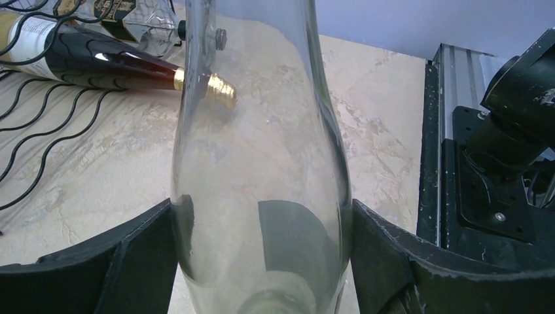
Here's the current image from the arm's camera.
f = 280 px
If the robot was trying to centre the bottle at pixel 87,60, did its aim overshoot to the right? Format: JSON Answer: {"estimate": "yes"}
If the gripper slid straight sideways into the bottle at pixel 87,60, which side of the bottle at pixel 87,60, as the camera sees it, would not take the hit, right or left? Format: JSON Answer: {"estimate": "left"}
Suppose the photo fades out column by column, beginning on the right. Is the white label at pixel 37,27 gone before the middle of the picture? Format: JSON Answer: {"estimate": "no"}
